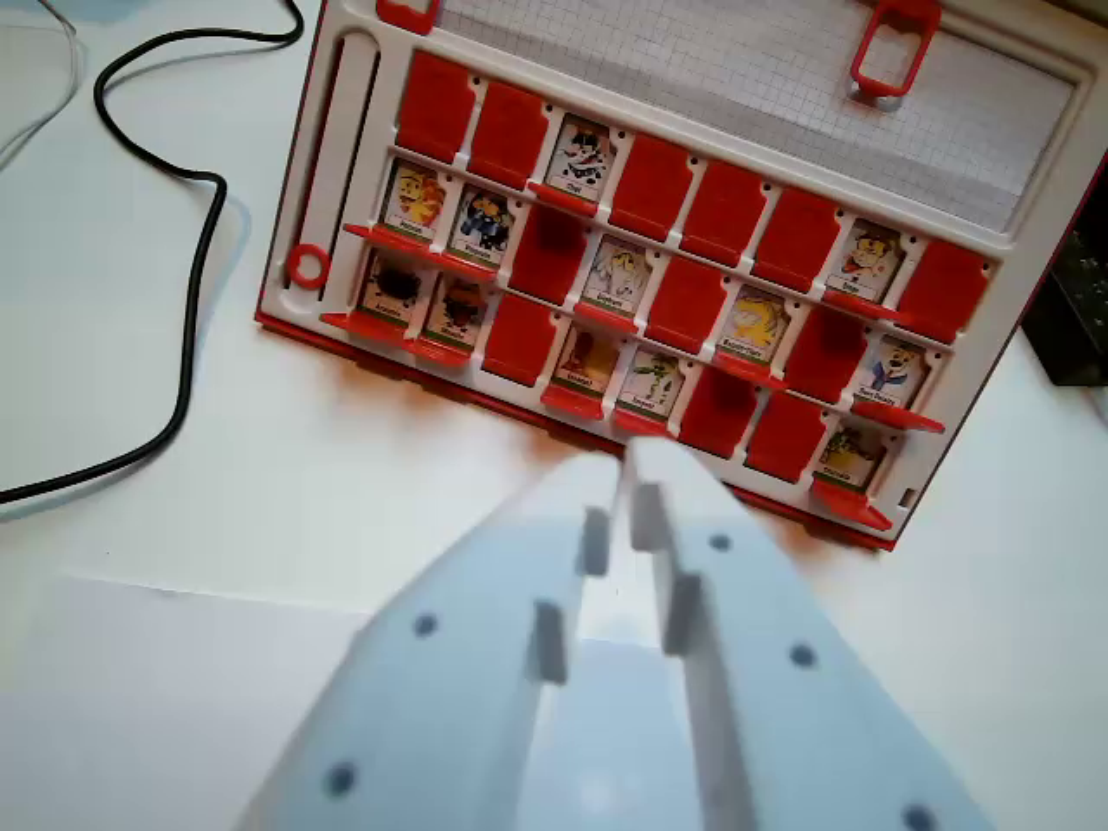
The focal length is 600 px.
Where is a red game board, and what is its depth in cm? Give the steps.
Pixel: (329, 165)
Opposite edges: (314, 41), (1025, 299)
Apparent size = √((1025 - 314)² + (299 - 41)²) = 756 px
Actual size ≈ 30.2 cm
Depth = focal length × actual size / apparent size = 600 × 30.2 / 756 = 24.0 cm
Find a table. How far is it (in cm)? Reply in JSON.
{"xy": [210, 520], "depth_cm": 23.3}
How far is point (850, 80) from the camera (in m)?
0.229
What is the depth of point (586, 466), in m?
0.099
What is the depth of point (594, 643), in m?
0.234
